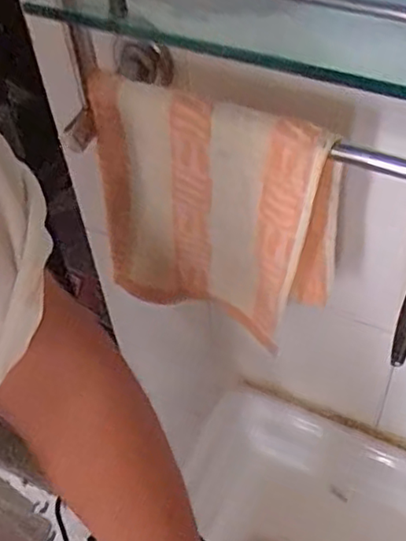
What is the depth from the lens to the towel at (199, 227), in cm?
46.8
